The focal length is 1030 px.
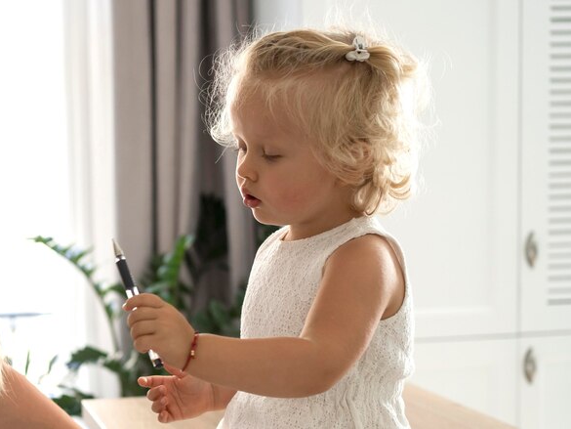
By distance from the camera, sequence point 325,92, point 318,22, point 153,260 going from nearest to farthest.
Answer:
point 325,92, point 318,22, point 153,260

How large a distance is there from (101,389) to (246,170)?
2.58 m

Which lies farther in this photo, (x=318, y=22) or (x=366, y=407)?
(x=318, y=22)

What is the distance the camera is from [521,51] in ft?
10.2

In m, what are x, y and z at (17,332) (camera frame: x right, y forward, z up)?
(-0.92, 3.51, -0.40)

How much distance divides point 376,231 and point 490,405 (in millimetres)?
2101

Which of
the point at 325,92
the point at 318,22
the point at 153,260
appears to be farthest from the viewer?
the point at 153,260

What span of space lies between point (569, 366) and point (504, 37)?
106 cm

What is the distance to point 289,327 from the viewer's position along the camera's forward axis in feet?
4.06

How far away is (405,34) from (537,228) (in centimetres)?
74

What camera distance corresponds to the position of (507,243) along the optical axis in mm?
3123

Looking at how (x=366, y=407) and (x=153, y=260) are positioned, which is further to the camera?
(x=153, y=260)

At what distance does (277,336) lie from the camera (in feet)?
3.77

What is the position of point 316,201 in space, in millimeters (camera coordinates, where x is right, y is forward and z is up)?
(37, 1228, 15)

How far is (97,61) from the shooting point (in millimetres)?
3485

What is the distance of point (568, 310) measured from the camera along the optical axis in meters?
3.21

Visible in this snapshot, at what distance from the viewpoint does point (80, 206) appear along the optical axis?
3535mm

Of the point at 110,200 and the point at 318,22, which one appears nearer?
the point at 318,22

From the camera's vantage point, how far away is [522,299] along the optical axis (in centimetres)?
316

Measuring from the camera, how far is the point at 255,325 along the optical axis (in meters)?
1.29

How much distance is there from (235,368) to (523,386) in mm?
2341

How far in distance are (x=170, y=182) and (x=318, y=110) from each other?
91.8 inches

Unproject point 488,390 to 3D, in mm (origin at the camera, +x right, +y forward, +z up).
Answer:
(627, 3166, -542)
